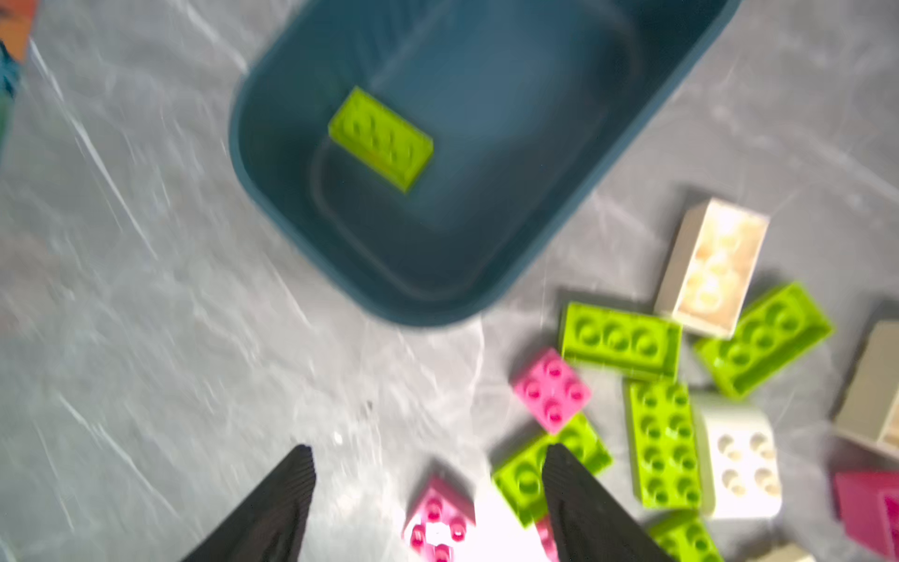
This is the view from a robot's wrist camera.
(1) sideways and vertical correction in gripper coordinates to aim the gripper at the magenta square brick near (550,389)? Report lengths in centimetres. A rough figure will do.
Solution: 7 centimetres to the right; 4 centimetres down.
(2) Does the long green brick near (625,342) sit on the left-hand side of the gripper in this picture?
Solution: Nope.
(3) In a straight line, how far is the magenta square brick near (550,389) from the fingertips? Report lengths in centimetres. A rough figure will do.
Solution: 11 centimetres.
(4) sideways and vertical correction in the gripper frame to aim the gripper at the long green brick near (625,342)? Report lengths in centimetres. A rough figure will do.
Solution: 11 centimetres to the right; 2 centimetres down.
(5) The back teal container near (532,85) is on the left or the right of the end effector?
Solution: Right.
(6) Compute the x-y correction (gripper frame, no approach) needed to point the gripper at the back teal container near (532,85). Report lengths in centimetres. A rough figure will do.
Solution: 7 centimetres to the right; 10 centimetres up.
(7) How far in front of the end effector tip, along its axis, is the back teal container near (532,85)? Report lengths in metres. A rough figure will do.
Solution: 0.18 metres.
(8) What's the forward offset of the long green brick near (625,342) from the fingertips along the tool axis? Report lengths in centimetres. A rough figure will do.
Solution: 9 centimetres.
